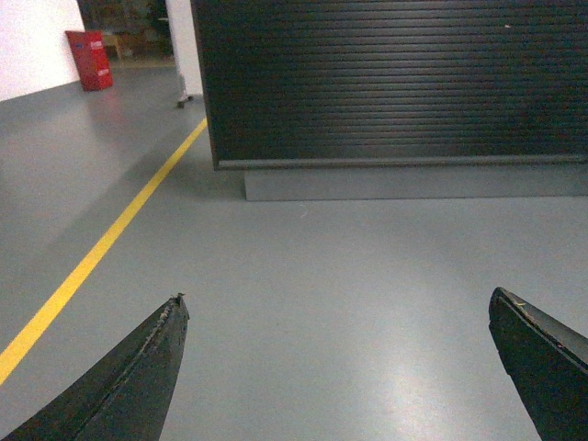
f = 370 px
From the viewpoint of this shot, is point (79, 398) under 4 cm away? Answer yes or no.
no

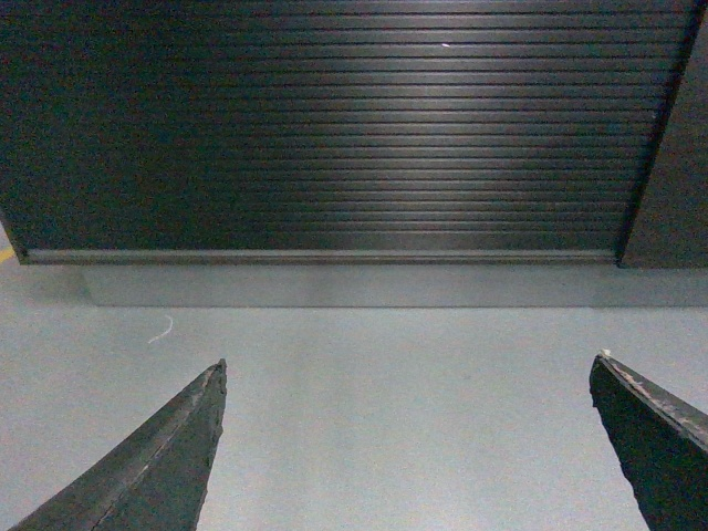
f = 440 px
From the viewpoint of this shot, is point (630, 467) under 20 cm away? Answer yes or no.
yes

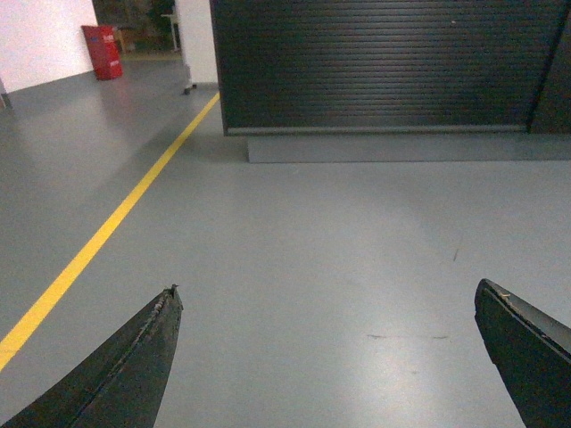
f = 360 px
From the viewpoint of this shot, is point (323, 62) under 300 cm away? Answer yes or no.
yes

